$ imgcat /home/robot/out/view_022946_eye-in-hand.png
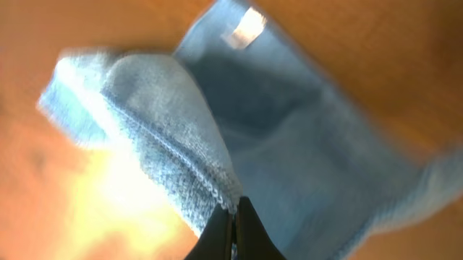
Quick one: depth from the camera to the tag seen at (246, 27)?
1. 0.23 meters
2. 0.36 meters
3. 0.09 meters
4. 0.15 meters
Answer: 1
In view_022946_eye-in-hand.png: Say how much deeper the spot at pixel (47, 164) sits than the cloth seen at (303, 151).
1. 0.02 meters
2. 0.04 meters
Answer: 2
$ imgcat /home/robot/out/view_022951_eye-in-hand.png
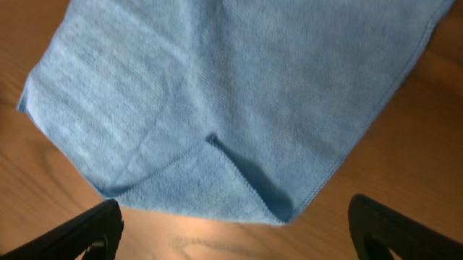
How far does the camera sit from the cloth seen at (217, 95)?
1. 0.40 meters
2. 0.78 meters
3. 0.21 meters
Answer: 3
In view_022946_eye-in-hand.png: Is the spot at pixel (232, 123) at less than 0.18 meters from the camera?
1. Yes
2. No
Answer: 2
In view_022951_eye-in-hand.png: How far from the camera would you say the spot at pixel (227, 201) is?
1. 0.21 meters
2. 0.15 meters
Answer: 1
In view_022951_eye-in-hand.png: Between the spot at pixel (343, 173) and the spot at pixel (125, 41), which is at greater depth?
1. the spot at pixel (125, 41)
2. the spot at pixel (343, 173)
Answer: 1
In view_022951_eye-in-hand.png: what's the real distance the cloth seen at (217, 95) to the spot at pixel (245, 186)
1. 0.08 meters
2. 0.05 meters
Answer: 1
